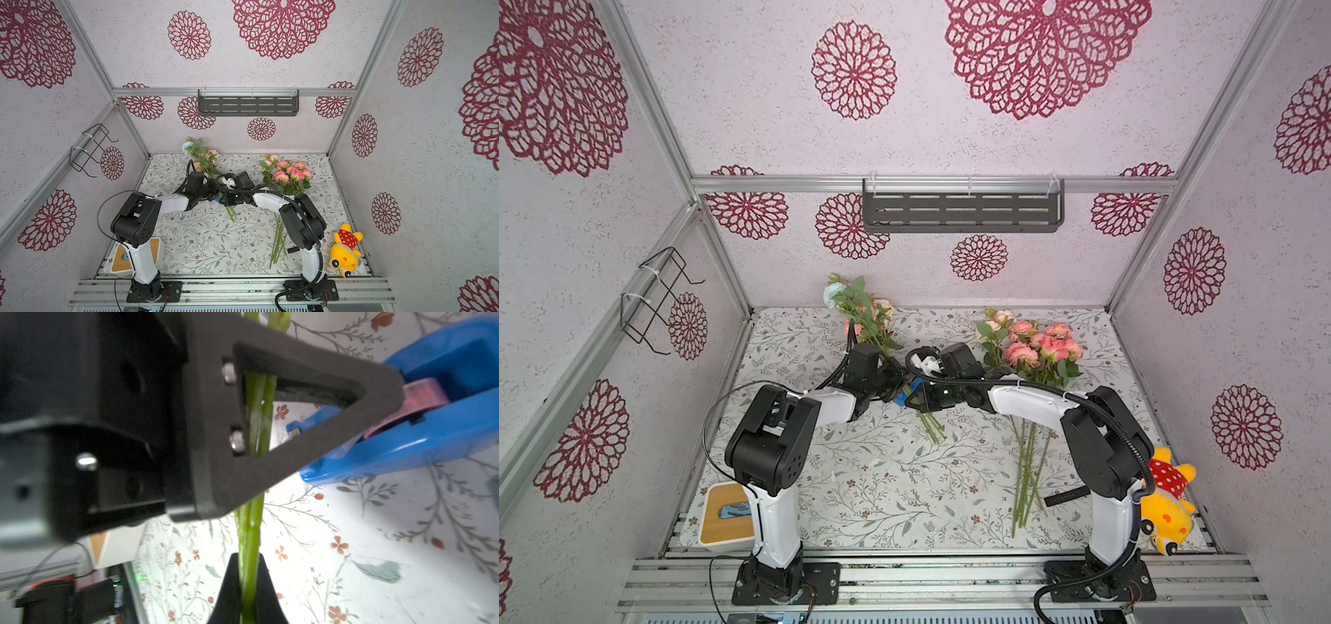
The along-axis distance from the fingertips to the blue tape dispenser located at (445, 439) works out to 1.6 centimeters.
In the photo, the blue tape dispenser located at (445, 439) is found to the right of the gripper.
